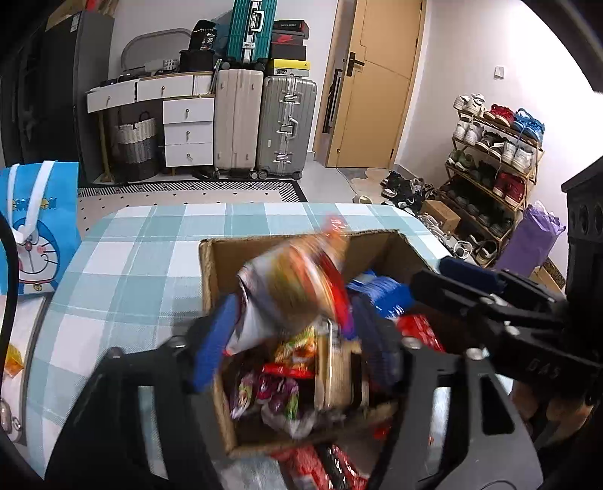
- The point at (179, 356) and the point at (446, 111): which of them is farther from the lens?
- The point at (446, 111).
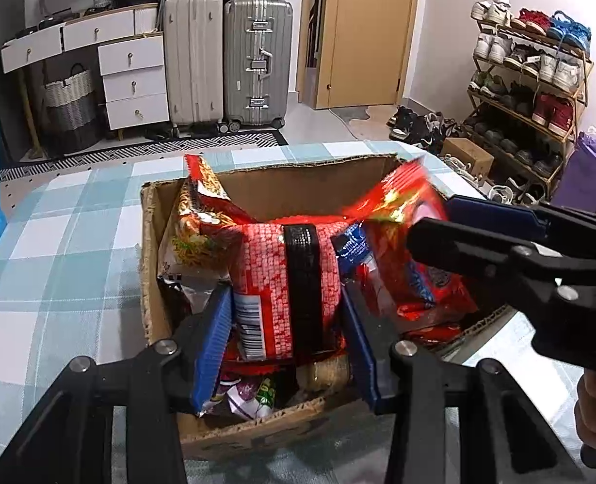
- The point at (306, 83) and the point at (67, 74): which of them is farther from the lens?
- The point at (306, 83).
